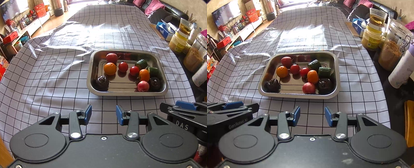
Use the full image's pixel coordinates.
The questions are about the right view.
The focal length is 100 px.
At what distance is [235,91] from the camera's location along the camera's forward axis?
12.77 inches

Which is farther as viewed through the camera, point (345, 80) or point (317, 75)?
point (345, 80)

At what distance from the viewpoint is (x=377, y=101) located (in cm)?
25.0

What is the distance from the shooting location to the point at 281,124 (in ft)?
0.231

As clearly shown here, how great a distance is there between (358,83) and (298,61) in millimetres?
230

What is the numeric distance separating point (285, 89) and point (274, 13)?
4.190m

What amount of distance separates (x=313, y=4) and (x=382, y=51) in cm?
354.2

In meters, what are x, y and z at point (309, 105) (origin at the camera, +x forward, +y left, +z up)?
(0.270, 0.009, -0.058)

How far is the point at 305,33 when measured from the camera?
1.535 ft

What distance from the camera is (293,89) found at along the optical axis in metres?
0.304

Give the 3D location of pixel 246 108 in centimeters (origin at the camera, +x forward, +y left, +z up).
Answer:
(12.4, 10.7, -3.8)

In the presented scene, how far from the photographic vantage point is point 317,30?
48.1cm

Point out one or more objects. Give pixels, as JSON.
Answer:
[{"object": "television", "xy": [226, 13]}]

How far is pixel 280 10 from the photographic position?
3301 mm

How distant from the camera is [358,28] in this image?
0.419 meters

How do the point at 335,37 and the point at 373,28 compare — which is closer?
the point at 373,28

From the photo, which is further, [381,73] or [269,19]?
[269,19]

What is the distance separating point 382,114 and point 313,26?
1.942 ft
